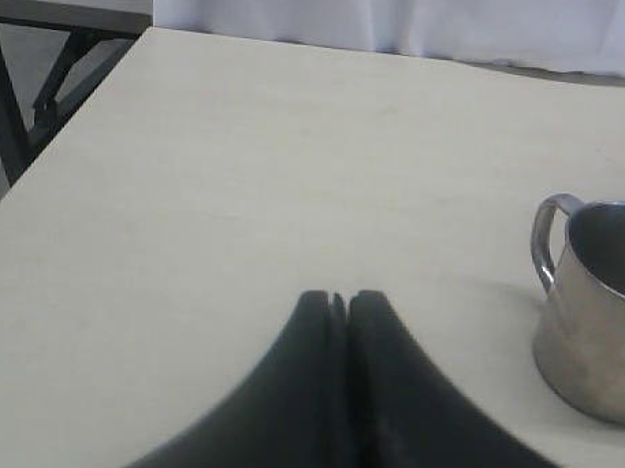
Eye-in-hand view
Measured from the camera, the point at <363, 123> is 22.0 inches away.
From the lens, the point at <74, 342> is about 14.1 inches away.
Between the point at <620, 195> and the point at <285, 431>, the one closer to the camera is the point at <285, 431>.
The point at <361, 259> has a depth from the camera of 16.5 inches.
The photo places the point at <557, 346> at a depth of 13.0 inches.
